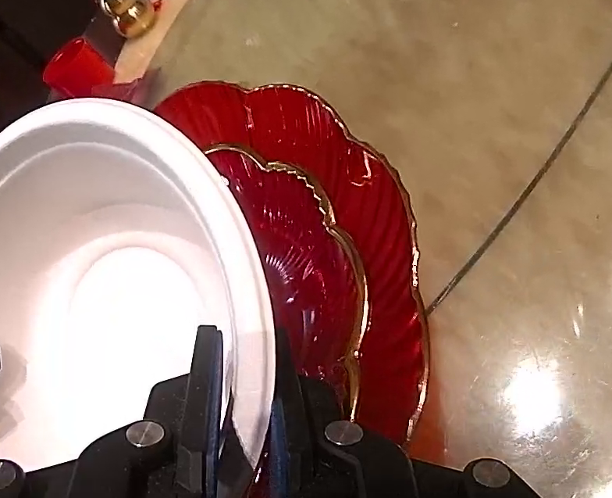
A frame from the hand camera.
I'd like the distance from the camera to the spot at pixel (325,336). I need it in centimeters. It's roughly 12 cm from the lens.
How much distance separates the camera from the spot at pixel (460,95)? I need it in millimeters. That's 216 mm.
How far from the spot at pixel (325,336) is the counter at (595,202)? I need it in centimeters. My estimate is 13 cm.
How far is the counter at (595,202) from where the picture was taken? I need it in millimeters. Somewhere near 167 mm.
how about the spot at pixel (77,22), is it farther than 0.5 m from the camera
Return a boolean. true
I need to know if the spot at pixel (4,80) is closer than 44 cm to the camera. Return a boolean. false
